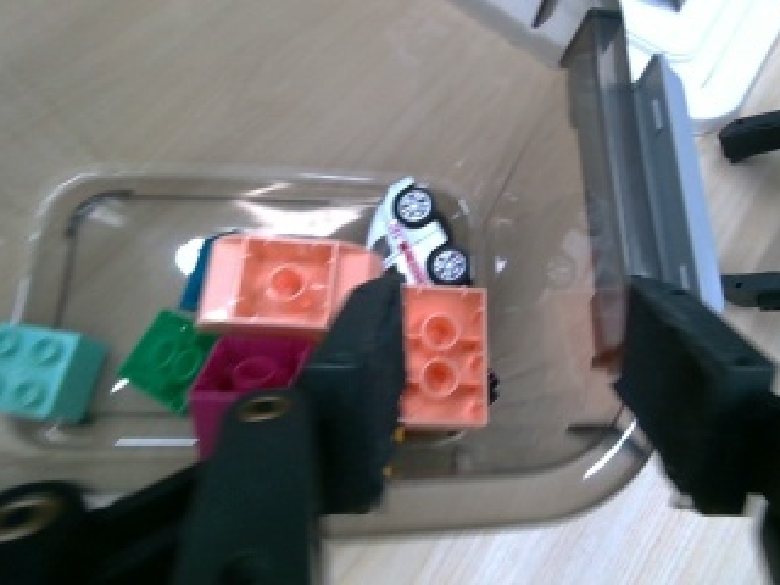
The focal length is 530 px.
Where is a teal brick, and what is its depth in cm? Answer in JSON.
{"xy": [32, 371], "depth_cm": 19.3}
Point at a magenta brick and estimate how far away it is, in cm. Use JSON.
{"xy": [240, 371], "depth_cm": 17.4}
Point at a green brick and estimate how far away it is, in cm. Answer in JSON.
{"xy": [171, 357], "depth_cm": 20.3}
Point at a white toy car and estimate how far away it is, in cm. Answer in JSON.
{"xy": [425, 240], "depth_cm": 21.1}
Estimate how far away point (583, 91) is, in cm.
15.4
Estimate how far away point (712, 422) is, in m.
0.072
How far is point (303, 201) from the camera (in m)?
0.253
